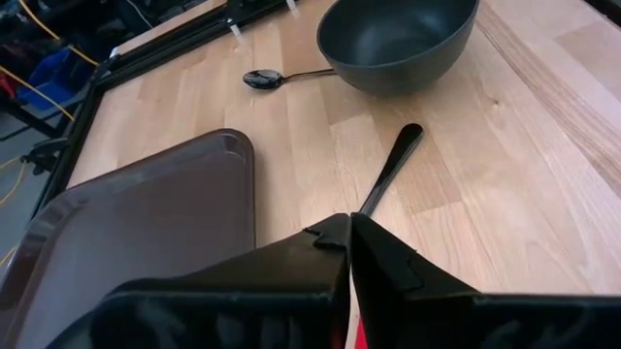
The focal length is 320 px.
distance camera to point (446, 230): 0.25 m
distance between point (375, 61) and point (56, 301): 0.46 m
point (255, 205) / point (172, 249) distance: 0.11 m
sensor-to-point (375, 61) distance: 0.35 m
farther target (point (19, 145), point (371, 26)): Point (19, 145)
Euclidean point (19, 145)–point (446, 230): 3.97 m
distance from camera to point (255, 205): 0.31 m
